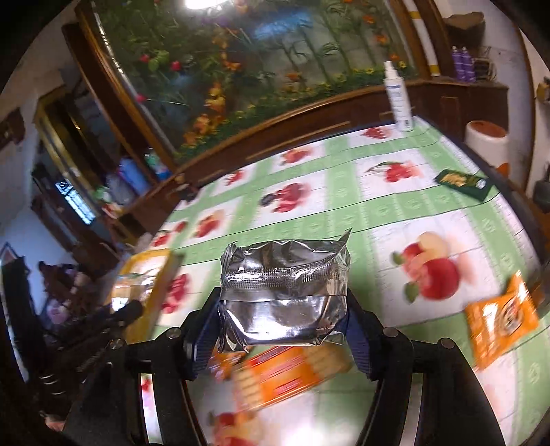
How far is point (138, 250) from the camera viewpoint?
183.0cm

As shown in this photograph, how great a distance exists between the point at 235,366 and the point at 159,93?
158.7 centimetres

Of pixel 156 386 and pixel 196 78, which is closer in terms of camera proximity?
pixel 156 386

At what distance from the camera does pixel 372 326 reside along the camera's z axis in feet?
0.248

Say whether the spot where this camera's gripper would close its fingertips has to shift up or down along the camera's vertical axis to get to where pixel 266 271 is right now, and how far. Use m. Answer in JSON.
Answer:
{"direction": "up", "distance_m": 0.018}

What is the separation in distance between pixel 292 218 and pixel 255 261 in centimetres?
24.8

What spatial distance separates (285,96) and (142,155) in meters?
1.177

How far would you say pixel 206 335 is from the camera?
0.078 m

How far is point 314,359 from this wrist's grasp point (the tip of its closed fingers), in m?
0.088

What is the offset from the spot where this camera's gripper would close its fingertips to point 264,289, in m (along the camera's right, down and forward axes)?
(-0.009, -0.011, -0.028)

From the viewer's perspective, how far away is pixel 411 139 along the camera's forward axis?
36.6 centimetres

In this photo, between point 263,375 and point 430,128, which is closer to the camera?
point 263,375

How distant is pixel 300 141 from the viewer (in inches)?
45.67

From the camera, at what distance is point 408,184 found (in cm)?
28.5

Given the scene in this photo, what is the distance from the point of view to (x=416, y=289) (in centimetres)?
18.1

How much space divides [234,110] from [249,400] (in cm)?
137.6

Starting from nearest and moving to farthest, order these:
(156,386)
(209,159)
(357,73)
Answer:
1. (156,386)
2. (357,73)
3. (209,159)

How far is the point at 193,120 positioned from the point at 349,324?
148.2cm

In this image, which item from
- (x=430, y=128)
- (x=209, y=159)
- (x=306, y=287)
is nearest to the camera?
(x=306, y=287)

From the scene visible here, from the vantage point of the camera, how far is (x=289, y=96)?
103.9 centimetres

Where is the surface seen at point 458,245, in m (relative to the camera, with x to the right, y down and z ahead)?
(0.208, 0.010, 0.183)

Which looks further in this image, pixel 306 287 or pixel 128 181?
pixel 128 181

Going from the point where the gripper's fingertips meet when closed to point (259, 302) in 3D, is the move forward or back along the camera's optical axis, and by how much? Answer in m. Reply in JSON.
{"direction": "back", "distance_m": 0.031}

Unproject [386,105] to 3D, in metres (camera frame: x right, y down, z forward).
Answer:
(0.596, -0.741, 0.918)

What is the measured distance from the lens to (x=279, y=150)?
121.9cm

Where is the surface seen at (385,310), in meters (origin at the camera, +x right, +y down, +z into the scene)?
(0.104, 0.074, 0.184)

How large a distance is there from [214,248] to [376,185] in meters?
0.316
